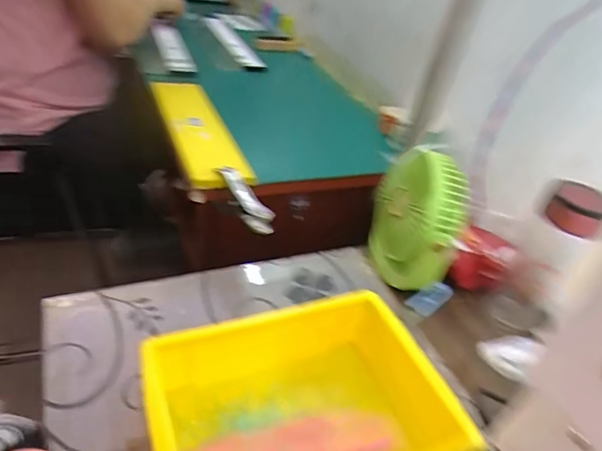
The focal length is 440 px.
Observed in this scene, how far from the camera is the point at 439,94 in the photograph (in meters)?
0.667

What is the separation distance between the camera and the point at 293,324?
0.440 m

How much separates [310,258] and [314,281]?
61 millimetres

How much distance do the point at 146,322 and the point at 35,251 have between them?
1.288 meters

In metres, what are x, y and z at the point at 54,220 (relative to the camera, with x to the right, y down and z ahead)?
(-0.600, -0.012, 1.070)

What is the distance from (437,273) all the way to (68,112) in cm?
93.2

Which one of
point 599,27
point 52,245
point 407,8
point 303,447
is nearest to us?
point 303,447

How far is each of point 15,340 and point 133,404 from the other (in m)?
1.069

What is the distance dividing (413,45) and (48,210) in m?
0.959

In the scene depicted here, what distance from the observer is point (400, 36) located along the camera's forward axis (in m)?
1.026

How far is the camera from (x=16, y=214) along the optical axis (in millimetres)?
1047

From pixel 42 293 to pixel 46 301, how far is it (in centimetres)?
102.9

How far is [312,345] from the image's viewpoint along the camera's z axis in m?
0.462

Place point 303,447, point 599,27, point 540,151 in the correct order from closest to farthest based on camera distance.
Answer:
point 303,447, point 599,27, point 540,151

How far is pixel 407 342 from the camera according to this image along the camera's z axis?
19.29 inches

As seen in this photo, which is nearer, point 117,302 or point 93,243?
point 117,302

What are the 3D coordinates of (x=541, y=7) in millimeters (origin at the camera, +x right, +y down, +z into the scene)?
(315, -286, 576)

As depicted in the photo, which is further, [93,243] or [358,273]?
[93,243]

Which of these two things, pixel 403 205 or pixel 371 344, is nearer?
pixel 371 344

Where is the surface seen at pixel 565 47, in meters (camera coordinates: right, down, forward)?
(0.287, -0.193, 0.476)

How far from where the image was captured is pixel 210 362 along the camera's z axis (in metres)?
0.418

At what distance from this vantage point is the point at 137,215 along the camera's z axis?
1.094m

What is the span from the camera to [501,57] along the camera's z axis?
62.7 cm
